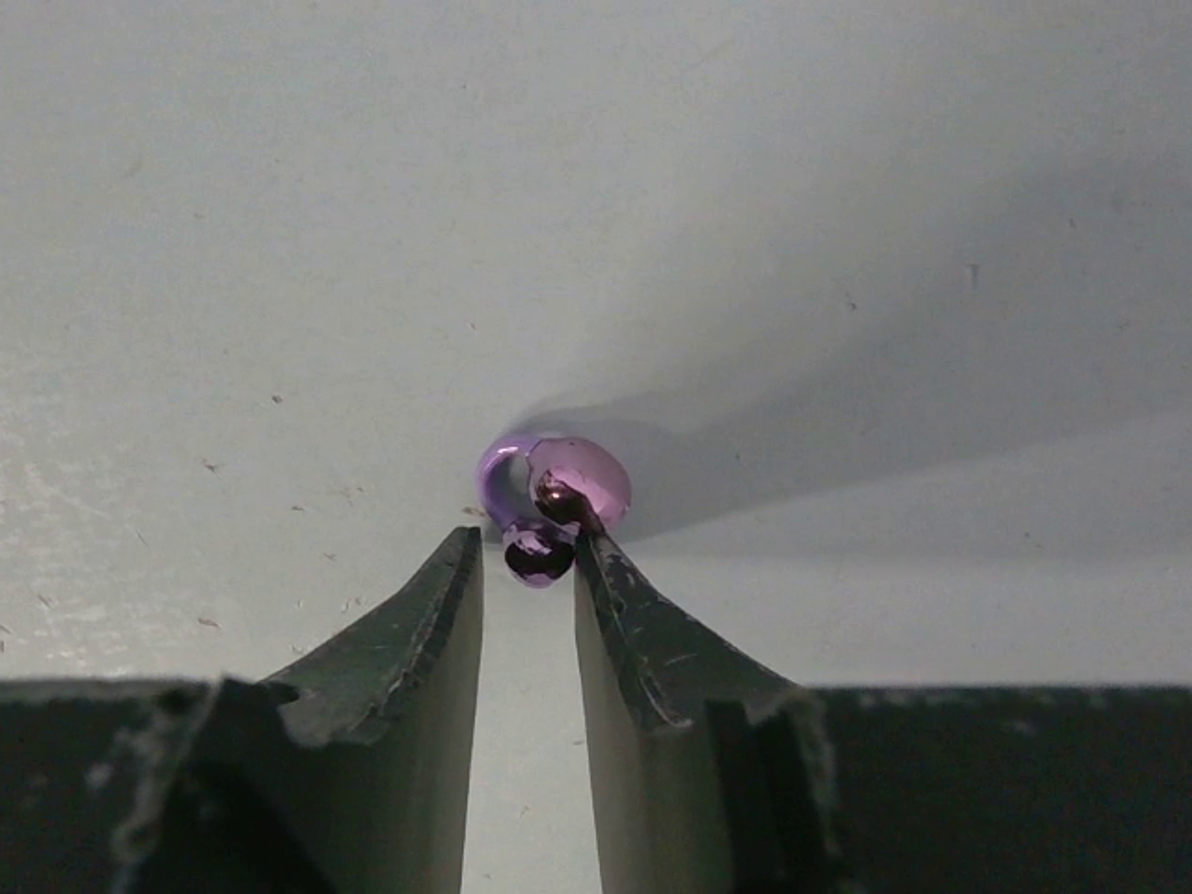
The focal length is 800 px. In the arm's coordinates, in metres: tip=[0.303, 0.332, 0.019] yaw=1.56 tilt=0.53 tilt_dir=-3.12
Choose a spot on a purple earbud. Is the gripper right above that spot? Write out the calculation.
Purple earbud: at (565, 485)
Spot straight below the gripper: (527, 542)
Error right in the image ~ 0.007 m
Error up in the image ~ 0.012 m
Image right, in the arm's axes = (cos(yaw), sin(yaw)) = (cos(1.56), sin(1.56)) = (0.011, 1.000)
Image up, in the arm's axes = (-sin(yaw), cos(yaw)) = (-1.000, 0.011)
Move = error right * image right + error up * image up = 0.007 * (0.011, 1.000) + 0.012 * (-1.000, 0.011) = (-0.012, 0.007) m
New position = tip + move = (0.303, 0.332) + (-0.012, 0.007) = (0.291, 0.339) m
Length of the move = sqrt((-0.012)**2 + 0.007**2) = 0.014 m
Lined up (within 0.02 m)? 0.014 < 0.02, so yes
